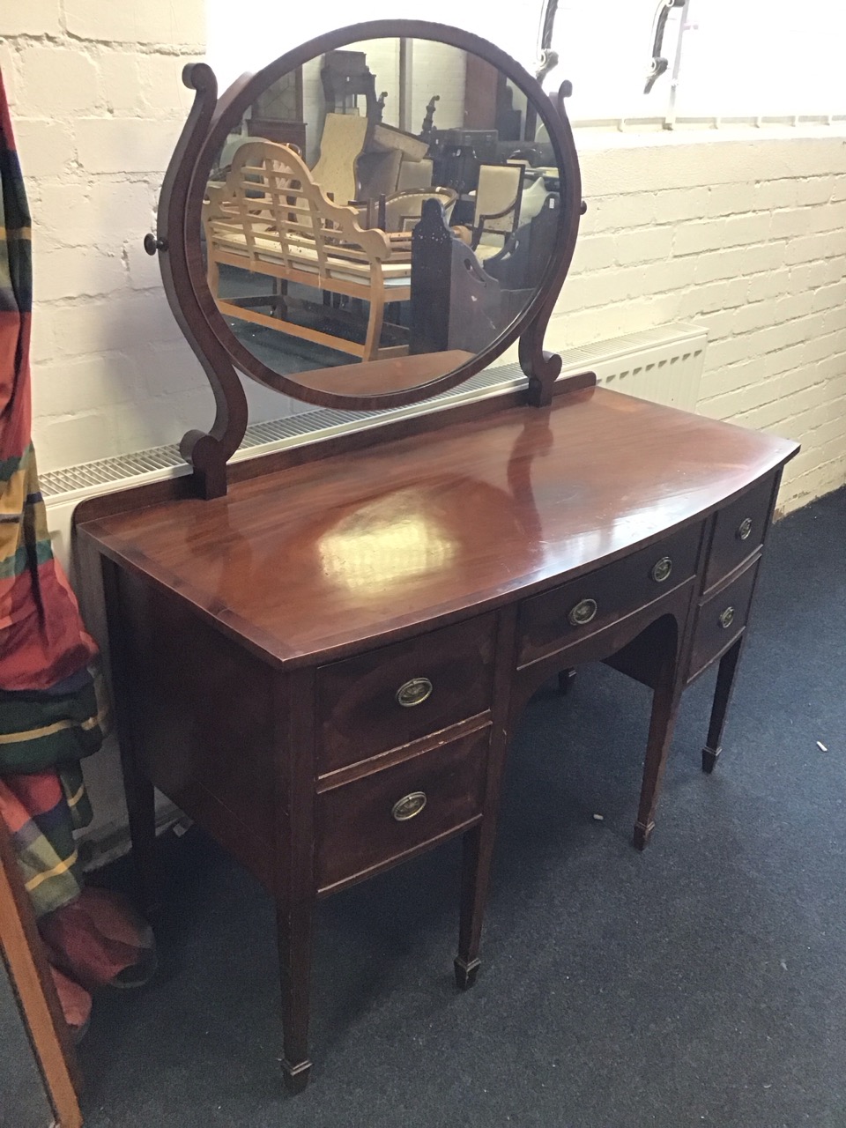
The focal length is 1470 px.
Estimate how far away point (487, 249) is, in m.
2.824
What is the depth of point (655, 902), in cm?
297.9
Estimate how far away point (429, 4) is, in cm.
287.7
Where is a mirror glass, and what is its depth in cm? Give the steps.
Location: (382, 214)
Endpoints: (240, 343), (520, 89)
Apparent size = sqrt((520 - 240)^2 + (343 - 89)^2) = 378 px
True size ≈ 67.9 cm
Depth = focal length * true size / apparent size = 1470 * 67.9 / 378 = 264.1 cm
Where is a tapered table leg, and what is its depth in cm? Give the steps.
Location: (128, 753)
Endpoints: (104, 556), (152, 915)
Apparent size = sqrt((152 - 104)^2 + (915 - 556)^2) = 362 px
True size ≈ 66.6 cm
Depth = focal length * true size / apparent size = 1470 * 66.6 / 362 = 270.4 cm
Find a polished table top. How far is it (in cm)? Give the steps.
Location: (438, 518)
Endpoints: (122, 563), (793, 444)
Apparent size = sqrt((793 - 122)^2 + (563 - 444)^2) = 681 px
True size ≈ 116.0 cm
Depth = focal length * true size / apparent size = 1470 * 116.0 / 681 = 250.4 cm
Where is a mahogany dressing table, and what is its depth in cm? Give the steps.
Location: (401, 567)
Endpoints: (290, 1079), (559, 100)
Apparent size = sqrt((559 - 290)^2 + (1079 - 100)^2) = 1015 px
True size ≈ 170.7 cm
Depth = focal length * true size / apparent size = 1470 * 170.7 / 1015 = 247.2 cm
